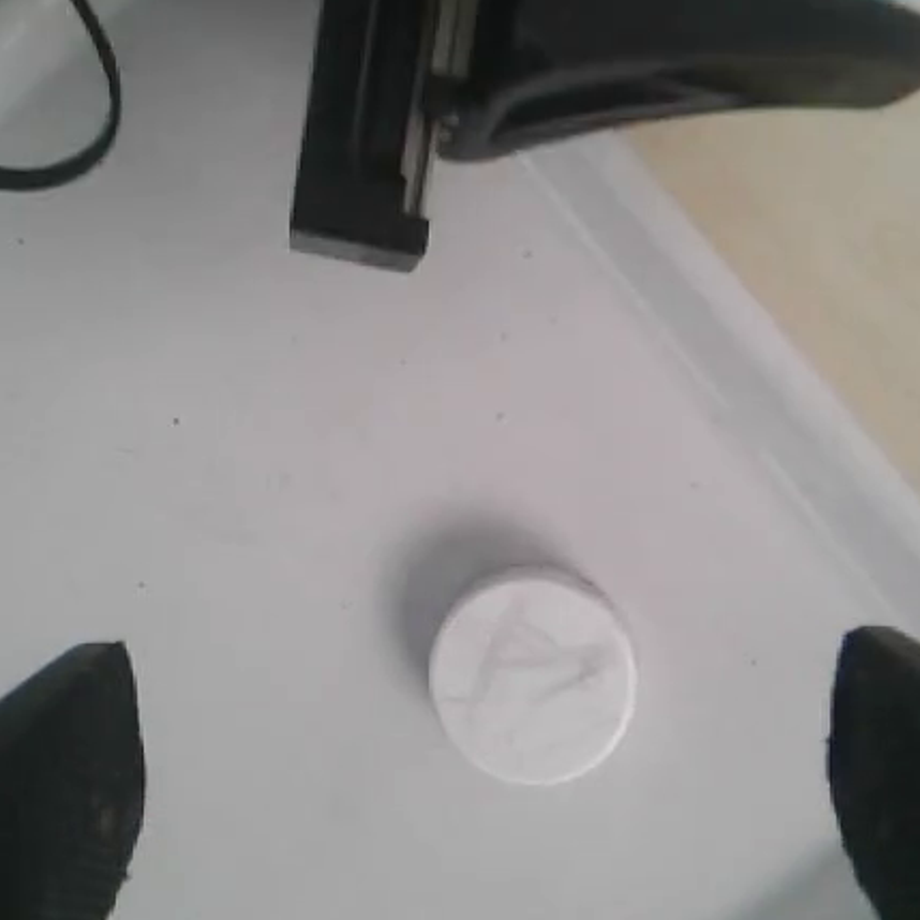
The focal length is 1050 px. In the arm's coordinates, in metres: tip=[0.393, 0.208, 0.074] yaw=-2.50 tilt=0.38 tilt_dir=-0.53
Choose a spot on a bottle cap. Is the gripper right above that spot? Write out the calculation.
Bottle cap: at (530, 674)
Where the gripper would land: (540, 595)
Error right in the image ~ -0.001 m
Error up in the image ~ -0.015 m
Image right, in the arm's axes = (cos(yaw), sin(yaw)) = (cos(-2.50), sin(-2.50)) = (-0.801, -0.598)
Image up, in the arm's axes = (-sin(yaw), cos(yaw)) = (0.598, -0.801)
Move = error right * image right + error up * image up = -0.001 * (-0.801, -0.598) + (-0.015) * (0.598, -0.801) = (-0.008, 0.013) m
Goal = tip + move = (0.393, 0.208) + (-0.008, 0.013) = (0.385, 0.221) m
Distance to move = sqrt((-0.008)**2 + 0.013**2) = 0.015 m
Lined up (within 0.02 m)? 0.015 < 0.02, so yes
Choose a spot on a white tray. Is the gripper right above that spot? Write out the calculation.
White tray: at (198, 483)
Where the gripper would land: (540, 595)
Error right in the image ~ -0.071 m
Error up in the image ~ 0.020 m
Image right, in the arm's axes = (cos(yaw), sin(yaw)) = (cos(-2.50), sin(-2.50)) = (-0.801, -0.598)
Image up, in the arm's axes = (-sin(yaw), cos(yaw)) = (0.598, -0.801)
Move = error right * image right + error up * image up = -0.071 * (-0.801, -0.598) + 0.020 * (0.598, -0.801) = (0.069, 0.026) m
Goal = tip + move = (0.393, 0.208) + (0.069, 0.026) = (0.462, 0.234) m
Distance to move = sqrt(0.069**2 + 0.026**2) = 0.074 m
Lined up (within 0.02 m)? 0.074 >= 0.02, so no
